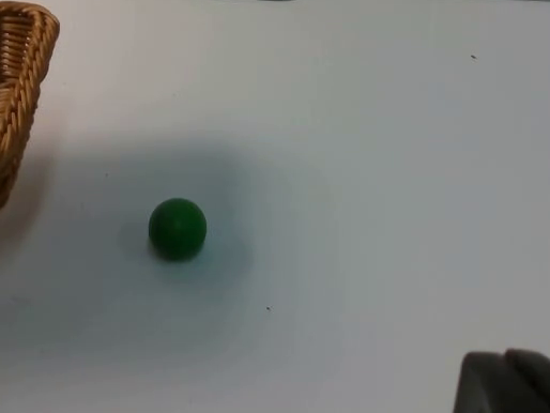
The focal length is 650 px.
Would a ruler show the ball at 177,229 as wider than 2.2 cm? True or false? True
